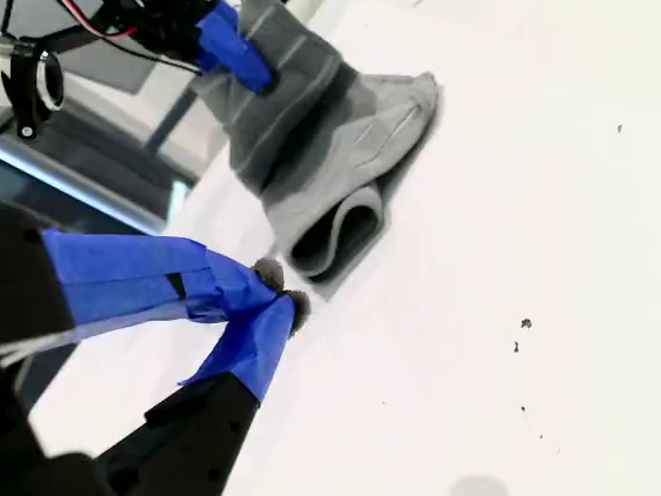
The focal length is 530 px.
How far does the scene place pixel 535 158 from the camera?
20.6 cm

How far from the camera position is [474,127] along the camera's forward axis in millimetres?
245

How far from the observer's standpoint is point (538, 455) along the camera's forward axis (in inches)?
6.13

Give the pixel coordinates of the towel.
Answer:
(326,141)

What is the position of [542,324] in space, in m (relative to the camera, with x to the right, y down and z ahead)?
(0.069, 0.025, 0.174)

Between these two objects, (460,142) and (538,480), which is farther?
(460,142)

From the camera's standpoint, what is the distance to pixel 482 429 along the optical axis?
174mm

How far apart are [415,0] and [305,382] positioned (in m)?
0.264

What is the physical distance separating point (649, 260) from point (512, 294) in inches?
1.82

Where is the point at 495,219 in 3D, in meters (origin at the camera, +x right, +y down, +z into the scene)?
(0.065, -0.011, 0.210)

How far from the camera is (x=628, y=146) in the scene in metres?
0.175

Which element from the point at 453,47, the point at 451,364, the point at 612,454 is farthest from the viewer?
the point at 453,47

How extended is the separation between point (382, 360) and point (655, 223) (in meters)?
0.114

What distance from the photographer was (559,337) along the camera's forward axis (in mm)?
168

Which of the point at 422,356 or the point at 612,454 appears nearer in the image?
the point at 612,454

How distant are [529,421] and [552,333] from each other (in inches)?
1.13

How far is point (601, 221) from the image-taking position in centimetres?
17.2

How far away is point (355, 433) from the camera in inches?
8.60
